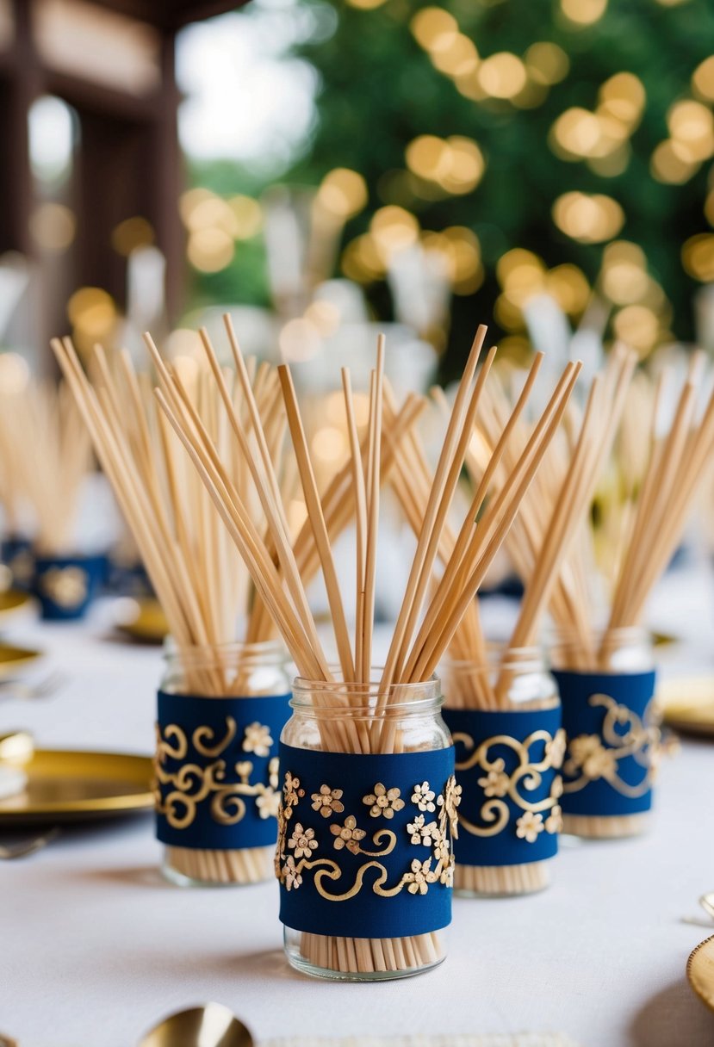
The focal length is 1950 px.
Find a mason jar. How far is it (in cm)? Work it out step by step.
Pixel: (365, 830)
Opposite edges: (363, 979), (375, 669)
Apparent size = √((375 - 363)² + (979 - 669)²) = 310 px
Physical size ≈ 11.5 cm
Depth = focal length × physical size / apparent size = 1950 × 11.5 / 310 = 72.3 cm
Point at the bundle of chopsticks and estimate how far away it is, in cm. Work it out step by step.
Pixel: (359, 507)
Opposite edges: (228, 324), (437, 951)
Apparent size = √((437 - 228)² + (951 - 324)²) = 661 px
Physical size ≈ 24.6 cm
Depth = focal length × physical size / apparent size = 1950 × 24.6 / 661 = 72.6 cm
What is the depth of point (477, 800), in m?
0.82
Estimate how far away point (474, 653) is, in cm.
83.2
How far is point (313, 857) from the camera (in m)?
0.72
